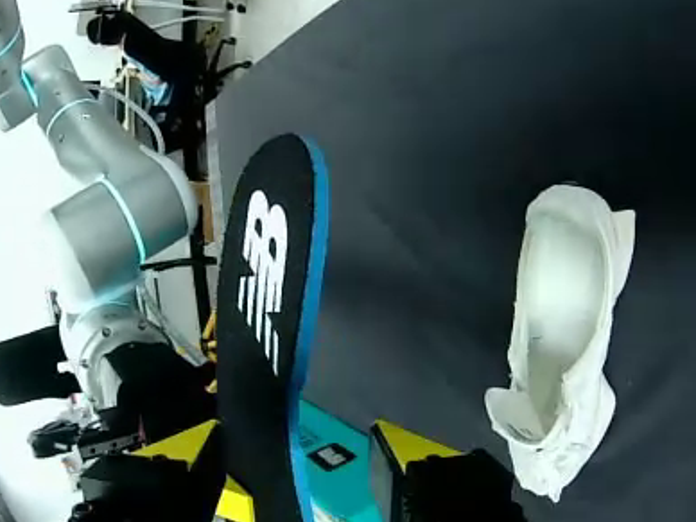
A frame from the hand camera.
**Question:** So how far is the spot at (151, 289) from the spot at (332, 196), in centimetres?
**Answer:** 279.0

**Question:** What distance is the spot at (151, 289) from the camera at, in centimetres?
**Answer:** 282.7

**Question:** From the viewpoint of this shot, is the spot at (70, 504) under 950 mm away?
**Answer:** no

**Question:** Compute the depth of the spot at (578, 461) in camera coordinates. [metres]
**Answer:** 0.267

